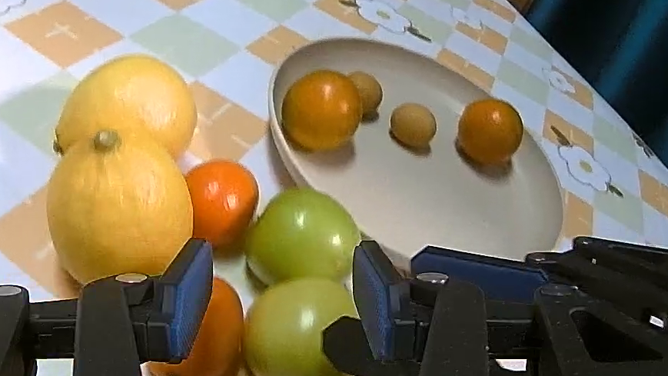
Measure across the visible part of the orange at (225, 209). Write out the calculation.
Real span ~ 3.8 cm
Opposite edges: (219, 160), (230, 246)
Span in pixels = sqrt((230 - 219)**2 + (246 - 160)**2) = 87 px
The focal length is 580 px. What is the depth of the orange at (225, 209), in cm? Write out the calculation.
Distance from the camera = focal length * real span / span in pixels = 580 * 3.8 / 87 = 25.3 cm
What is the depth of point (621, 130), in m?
0.517
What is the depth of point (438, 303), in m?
0.098
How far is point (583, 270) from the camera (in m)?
0.181
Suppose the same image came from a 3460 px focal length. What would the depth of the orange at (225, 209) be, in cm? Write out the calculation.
Distance from the camera = focal length * real span / span in pixels = 3460 * 3.8 / 87 = 151.1 cm
